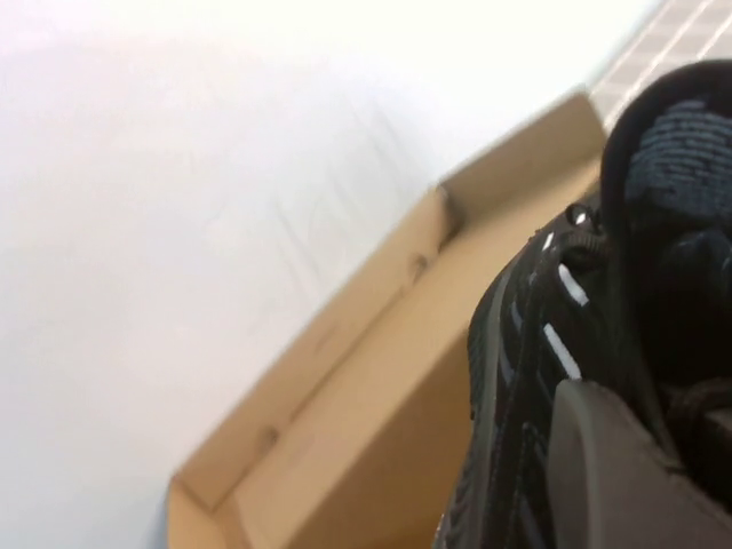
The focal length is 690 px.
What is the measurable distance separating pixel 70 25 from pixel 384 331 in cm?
28.0

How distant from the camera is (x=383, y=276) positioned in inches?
22.10

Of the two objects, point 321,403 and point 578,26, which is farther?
point 578,26

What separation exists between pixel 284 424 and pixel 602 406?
0.449 meters

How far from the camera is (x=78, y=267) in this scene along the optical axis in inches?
17.45

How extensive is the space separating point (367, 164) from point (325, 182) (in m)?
0.042

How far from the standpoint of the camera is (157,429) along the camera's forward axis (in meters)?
0.513

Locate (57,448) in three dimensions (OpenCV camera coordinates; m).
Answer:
(-0.205, 0.107, 0.472)

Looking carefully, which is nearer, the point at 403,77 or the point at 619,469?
the point at 619,469

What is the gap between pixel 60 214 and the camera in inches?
16.78

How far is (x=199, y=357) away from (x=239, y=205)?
0.384ft

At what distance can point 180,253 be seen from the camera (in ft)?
1.578

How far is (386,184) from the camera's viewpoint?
22.37 inches

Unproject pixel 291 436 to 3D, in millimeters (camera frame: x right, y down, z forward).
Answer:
(-51, 105, 500)

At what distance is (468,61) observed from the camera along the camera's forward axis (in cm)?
58.1

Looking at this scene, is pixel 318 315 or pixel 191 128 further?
pixel 318 315

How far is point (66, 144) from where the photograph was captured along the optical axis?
41.7 centimetres

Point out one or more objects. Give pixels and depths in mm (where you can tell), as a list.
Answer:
- box [344,379]: 495 mm
- shoe [532,344]
